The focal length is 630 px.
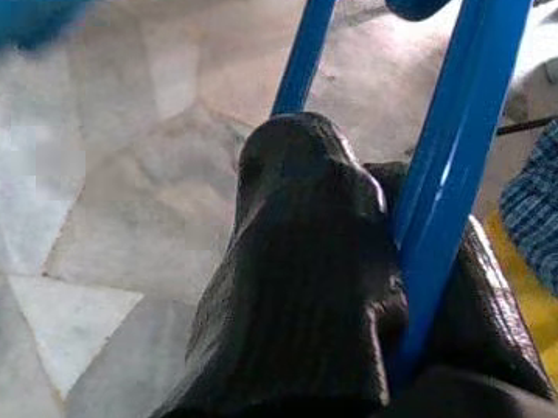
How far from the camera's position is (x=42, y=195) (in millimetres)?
828

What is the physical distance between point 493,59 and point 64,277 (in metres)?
0.826

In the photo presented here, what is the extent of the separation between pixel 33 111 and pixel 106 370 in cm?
35.6

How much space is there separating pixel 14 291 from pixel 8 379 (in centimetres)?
10.6

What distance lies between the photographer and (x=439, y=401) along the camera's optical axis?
0.200 ft

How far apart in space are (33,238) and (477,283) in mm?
821

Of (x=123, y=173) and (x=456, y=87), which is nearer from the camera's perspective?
(x=456, y=87)

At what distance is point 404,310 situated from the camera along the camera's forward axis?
63 millimetres

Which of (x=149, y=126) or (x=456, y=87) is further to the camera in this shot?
(x=149, y=126)

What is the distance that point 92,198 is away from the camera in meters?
0.866

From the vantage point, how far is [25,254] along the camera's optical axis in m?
0.808

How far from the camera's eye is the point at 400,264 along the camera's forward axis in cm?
6.5

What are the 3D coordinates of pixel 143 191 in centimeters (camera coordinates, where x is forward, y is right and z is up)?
(91.3, -19.7, 2.6)

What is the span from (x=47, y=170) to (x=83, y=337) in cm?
22.6

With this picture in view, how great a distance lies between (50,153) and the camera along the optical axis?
2.767 feet

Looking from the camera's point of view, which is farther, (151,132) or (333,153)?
(151,132)

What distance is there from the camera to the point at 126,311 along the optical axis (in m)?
0.831

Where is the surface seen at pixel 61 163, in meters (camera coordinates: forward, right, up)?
(0.848, -0.295, 0.062)

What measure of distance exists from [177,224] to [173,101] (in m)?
0.198

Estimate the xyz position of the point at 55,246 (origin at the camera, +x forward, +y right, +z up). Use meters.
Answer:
(0.829, -0.294, -0.048)

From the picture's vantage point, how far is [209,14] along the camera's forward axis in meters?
1.066
